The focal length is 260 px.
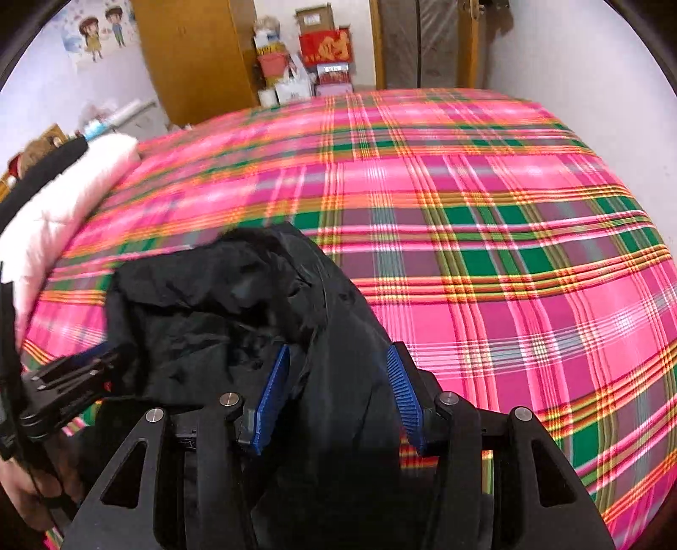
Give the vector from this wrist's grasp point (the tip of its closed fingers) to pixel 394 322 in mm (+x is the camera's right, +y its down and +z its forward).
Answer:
(48, -4, 86)

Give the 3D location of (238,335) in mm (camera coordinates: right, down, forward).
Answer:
(-77, 41, 193)

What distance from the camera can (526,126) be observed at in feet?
1.214

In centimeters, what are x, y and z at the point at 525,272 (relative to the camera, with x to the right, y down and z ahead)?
(19.6, -1.1, 21.8)

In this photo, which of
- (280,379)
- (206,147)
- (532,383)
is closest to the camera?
(280,379)

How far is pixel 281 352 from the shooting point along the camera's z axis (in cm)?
10.4

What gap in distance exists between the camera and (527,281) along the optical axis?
0.212 metres

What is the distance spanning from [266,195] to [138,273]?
211mm

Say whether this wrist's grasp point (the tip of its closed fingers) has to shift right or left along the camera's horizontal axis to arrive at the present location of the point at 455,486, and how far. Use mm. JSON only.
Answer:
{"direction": "right", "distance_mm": 26}

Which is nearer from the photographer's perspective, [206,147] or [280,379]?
[280,379]

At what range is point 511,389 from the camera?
0.535ft

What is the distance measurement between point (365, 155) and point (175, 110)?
6.784 feet

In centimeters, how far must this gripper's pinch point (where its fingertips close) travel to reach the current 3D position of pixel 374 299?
10.9

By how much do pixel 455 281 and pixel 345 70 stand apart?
2.158m

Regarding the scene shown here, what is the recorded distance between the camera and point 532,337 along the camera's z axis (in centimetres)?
18.1

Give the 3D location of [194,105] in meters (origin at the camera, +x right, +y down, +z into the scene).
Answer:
(-1.101, -1.388, 1.444)

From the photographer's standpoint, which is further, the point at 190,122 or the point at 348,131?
the point at 190,122

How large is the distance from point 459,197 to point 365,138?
0.729 feet

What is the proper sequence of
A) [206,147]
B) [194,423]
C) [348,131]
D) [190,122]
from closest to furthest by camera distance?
[194,423] < [348,131] < [206,147] < [190,122]

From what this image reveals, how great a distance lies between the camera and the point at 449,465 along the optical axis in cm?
4.8

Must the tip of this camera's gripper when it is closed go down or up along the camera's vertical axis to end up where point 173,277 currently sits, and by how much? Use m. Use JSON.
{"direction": "up", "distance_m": 0.042}

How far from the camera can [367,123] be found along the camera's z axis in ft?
1.500

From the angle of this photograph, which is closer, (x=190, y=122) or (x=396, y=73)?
(x=190, y=122)

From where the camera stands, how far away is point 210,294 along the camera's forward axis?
7.49 inches

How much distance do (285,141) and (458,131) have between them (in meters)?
0.341

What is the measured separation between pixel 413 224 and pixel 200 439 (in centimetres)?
27.8

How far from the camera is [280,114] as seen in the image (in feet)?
1.908
